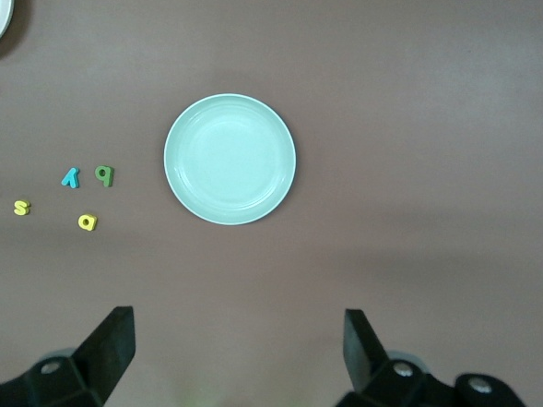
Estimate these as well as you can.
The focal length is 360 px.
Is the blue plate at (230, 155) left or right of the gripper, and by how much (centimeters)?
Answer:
4.1 centimeters to the left
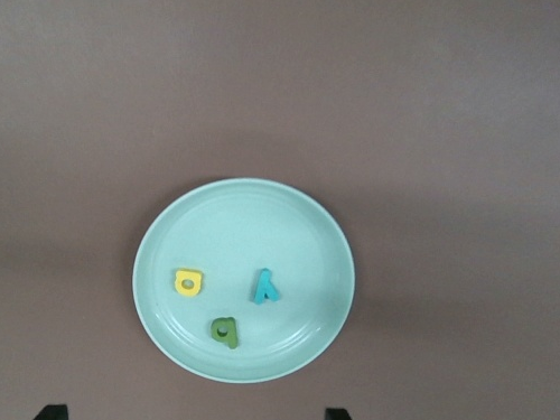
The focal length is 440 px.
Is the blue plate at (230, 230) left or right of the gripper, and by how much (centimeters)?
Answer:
1.4 centimeters to the right
